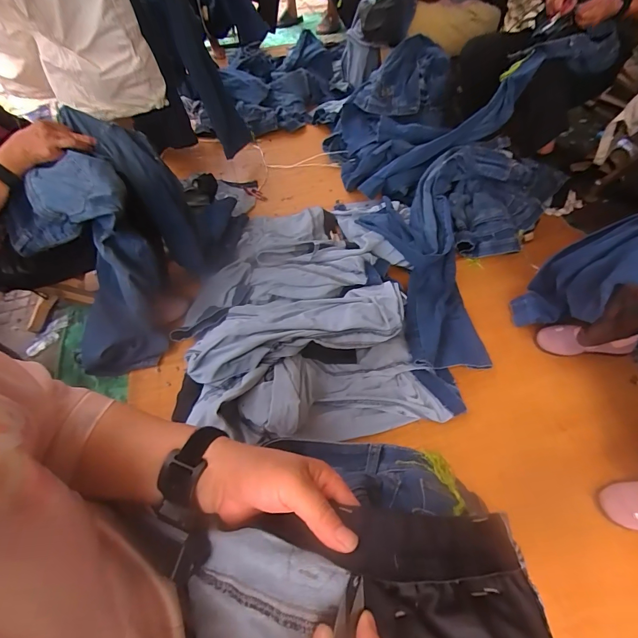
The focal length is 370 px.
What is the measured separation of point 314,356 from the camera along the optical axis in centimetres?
93.1

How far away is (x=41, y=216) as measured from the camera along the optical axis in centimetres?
72.5

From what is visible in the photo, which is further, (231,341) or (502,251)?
(502,251)

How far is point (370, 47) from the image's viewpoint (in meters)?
1.612

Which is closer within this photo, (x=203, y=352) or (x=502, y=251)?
(x=203, y=352)

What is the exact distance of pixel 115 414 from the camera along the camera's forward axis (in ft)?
1.070

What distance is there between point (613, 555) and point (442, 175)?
3.374 feet

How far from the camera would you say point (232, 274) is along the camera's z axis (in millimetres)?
1067

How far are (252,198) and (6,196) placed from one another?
83.3 cm

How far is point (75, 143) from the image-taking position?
0.712 m

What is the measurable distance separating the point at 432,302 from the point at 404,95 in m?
0.872

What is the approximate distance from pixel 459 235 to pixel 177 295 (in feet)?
2.912

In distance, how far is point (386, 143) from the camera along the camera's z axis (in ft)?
4.282

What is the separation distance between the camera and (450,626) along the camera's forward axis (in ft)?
0.852

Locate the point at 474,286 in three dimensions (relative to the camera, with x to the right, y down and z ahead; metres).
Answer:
(0.485, -0.100, 1.139)

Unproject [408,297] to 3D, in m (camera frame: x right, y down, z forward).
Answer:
(0.255, -0.062, 1.043)

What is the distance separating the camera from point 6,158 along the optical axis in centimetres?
68.5

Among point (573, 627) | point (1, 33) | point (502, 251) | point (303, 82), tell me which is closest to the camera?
point (573, 627)

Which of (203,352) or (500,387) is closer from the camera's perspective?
(203,352)

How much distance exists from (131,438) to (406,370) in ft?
2.381

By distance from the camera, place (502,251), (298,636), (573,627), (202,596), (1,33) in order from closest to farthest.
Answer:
(298,636) < (202,596) < (573,627) < (1,33) < (502,251)

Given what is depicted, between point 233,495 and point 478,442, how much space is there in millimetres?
741

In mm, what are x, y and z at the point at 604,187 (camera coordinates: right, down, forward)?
(1015, -467, 1298)
